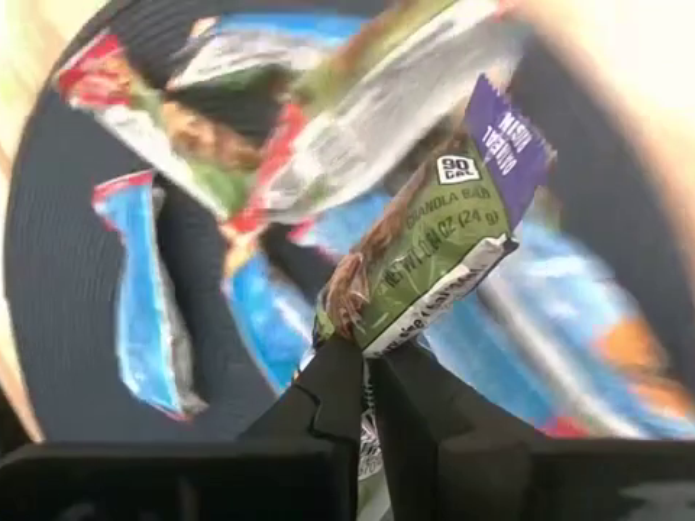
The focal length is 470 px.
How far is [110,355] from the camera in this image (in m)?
0.269

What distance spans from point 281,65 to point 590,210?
127 mm

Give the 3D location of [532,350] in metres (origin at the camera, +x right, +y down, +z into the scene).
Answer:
(0.065, 0.032, 0.170)

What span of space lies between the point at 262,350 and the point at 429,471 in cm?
14.9

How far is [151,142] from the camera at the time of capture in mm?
208

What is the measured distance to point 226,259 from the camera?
22.3 cm

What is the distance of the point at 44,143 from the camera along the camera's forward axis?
26.5 centimetres

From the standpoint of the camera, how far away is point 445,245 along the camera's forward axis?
8.4 centimetres

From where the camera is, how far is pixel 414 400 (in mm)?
70

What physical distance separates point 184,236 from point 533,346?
0.166 m

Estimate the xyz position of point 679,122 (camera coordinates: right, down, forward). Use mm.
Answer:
(101, -42, 150)

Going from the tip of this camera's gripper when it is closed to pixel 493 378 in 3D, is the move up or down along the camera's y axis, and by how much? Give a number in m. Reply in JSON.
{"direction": "down", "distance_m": 0.024}

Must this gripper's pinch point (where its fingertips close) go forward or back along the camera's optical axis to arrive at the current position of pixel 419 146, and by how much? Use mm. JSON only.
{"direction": "forward", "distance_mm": 61}

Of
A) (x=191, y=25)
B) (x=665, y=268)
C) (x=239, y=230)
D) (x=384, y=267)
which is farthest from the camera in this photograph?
(x=191, y=25)

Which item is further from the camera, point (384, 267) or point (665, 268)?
point (665, 268)

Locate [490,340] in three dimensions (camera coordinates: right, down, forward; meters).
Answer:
(0.052, 0.029, 0.176)

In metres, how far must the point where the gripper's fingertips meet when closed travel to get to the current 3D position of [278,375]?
0.100

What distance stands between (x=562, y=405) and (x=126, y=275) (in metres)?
0.193

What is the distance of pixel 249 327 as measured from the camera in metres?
0.206

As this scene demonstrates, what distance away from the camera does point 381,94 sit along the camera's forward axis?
0.168 metres

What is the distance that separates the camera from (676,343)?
158 millimetres

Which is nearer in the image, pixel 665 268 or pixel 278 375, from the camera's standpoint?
pixel 665 268

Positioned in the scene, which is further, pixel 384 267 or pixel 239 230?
pixel 239 230

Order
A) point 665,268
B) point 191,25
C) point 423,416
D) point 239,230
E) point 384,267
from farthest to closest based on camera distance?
point 191,25, point 239,230, point 665,268, point 384,267, point 423,416

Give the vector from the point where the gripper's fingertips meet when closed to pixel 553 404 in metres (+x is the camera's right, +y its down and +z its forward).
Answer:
(0.068, 0.031, 0.058)

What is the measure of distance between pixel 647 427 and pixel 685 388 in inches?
0.69

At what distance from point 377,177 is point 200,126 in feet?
0.273
